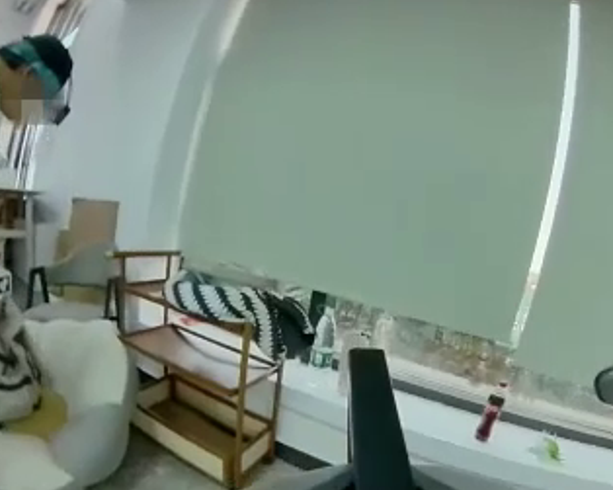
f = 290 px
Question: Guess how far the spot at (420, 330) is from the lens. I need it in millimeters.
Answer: 1234 mm

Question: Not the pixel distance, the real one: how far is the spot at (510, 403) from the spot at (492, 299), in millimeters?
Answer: 524 mm

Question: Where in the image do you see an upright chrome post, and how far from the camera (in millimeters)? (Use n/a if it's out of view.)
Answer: n/a

